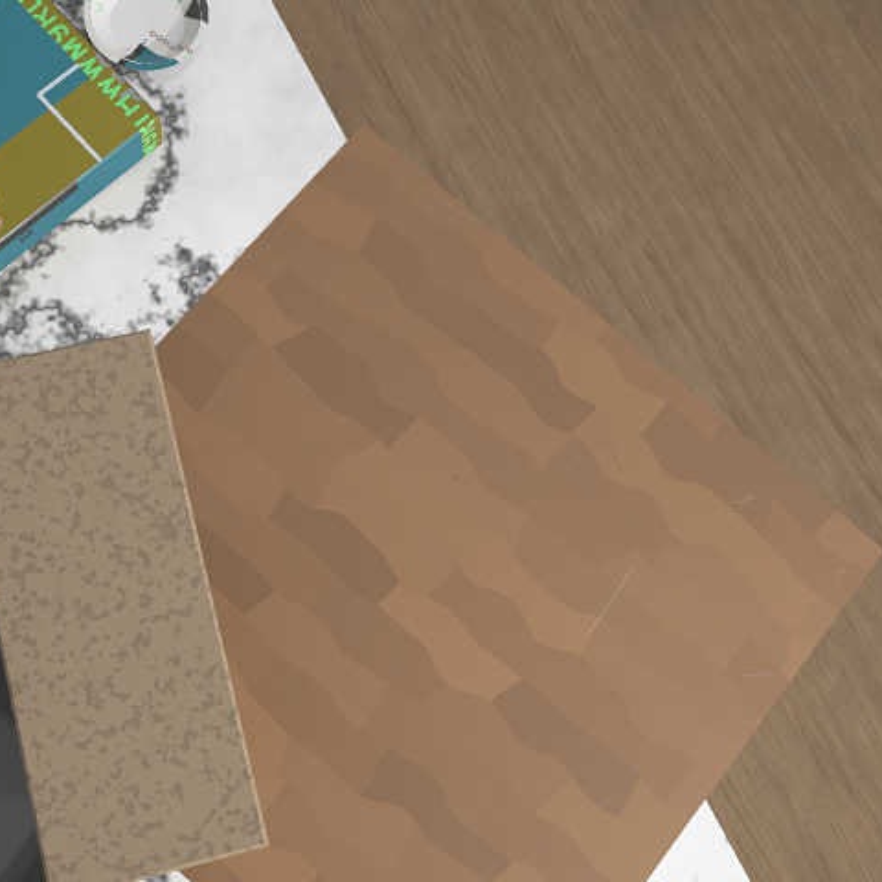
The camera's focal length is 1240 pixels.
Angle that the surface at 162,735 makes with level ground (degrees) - 0°
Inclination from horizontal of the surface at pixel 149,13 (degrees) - 0°
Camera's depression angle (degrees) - 74°
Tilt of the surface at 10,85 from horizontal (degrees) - 0°
